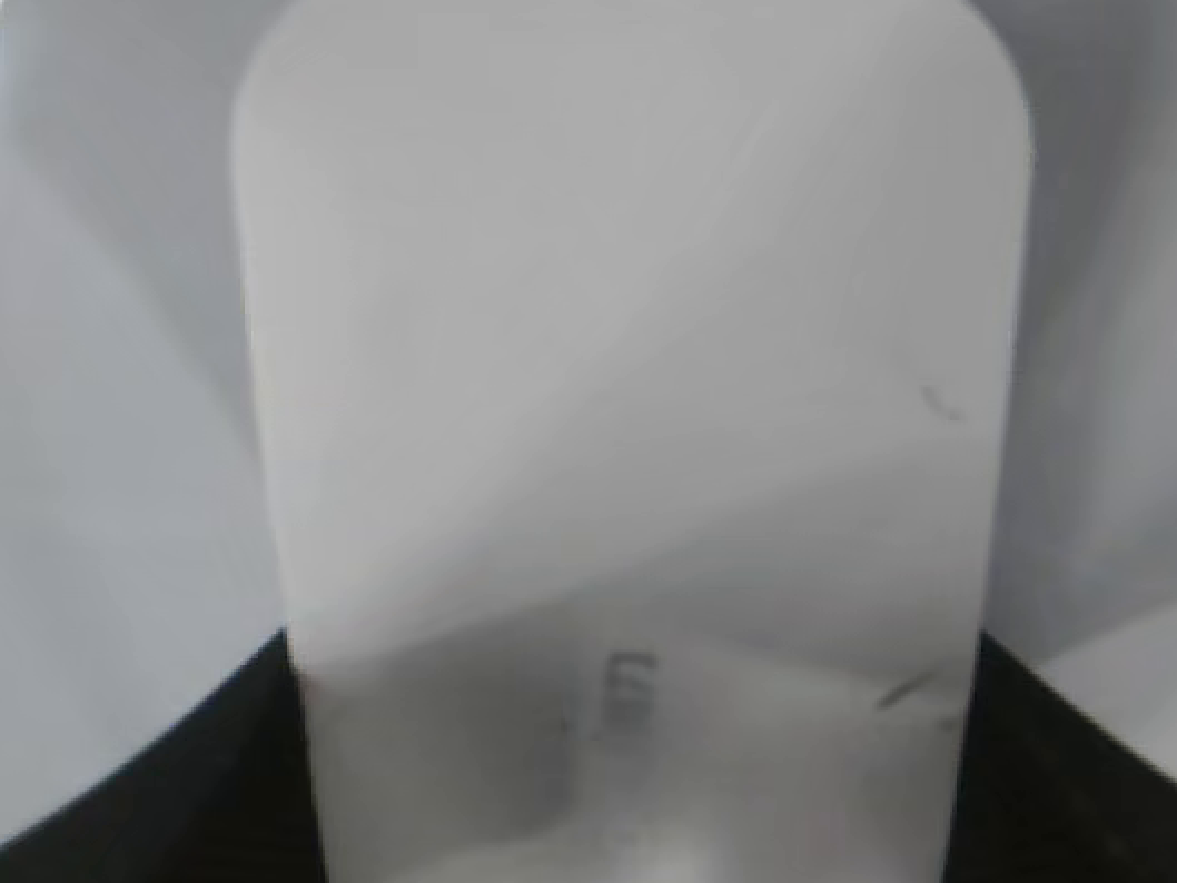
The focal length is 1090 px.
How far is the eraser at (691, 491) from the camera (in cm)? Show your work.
Actual size ≈ 6.0 cm
Endpoints: (268, 491), (995, 491)
Size in pixels = 995 - 268 = 727 px
Distance from the camera = focal length × actual size / size in pixels = 1090 × 6.0 / 727 = 9.0 cm
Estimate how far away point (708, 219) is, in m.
0.082
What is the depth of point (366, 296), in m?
0.085
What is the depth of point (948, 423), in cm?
8.7
